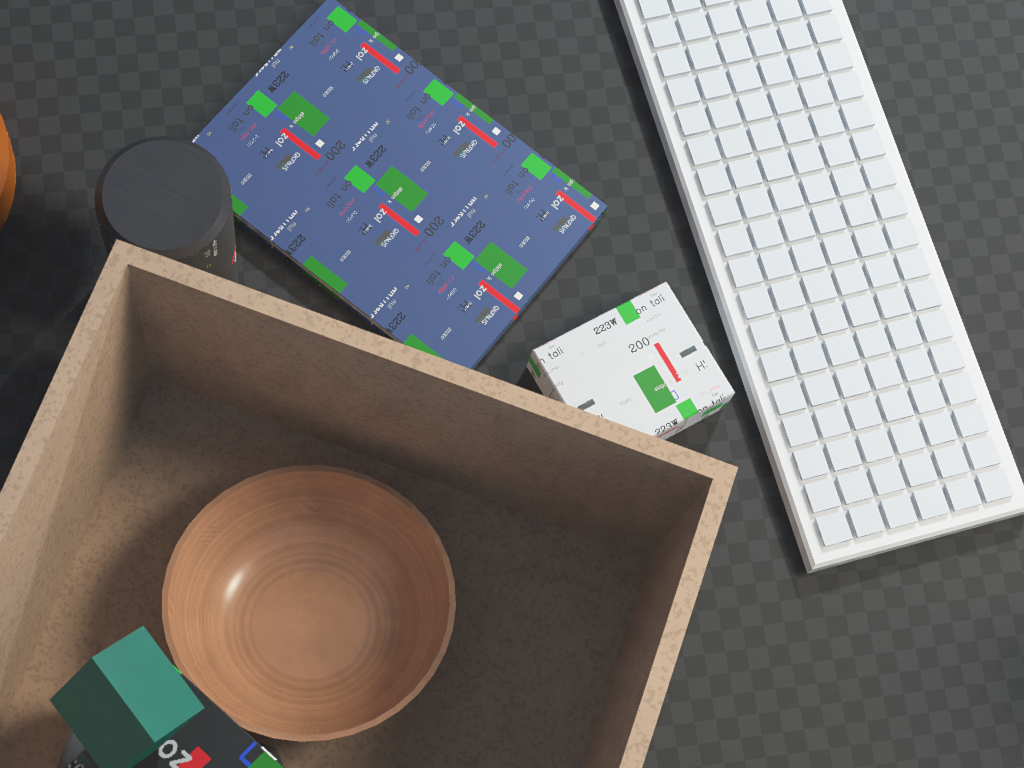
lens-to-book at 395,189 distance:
105.6 centimetres
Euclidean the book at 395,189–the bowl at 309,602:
23.6 centimetres
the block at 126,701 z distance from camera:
81.6 centimetres
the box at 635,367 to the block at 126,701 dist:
34.2 centimetres
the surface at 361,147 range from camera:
106.1 centimetres
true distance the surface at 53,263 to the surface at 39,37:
13.7 centimetres
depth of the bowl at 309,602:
98.1 centimetres
